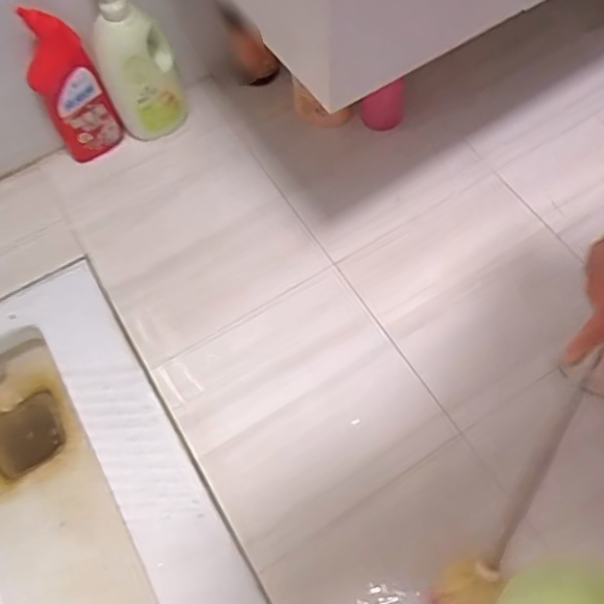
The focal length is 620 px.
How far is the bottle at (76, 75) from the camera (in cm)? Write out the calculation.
Opposite edges: (21, 6), (96, 158)
True size ≈ 24.6 cm
Size in the image = √((96 − 21)² + (158 − 6)²) = 169 px
Depth = focal length × true size / size in the image = 620 × 24.6 / 169 = 90.2 cm
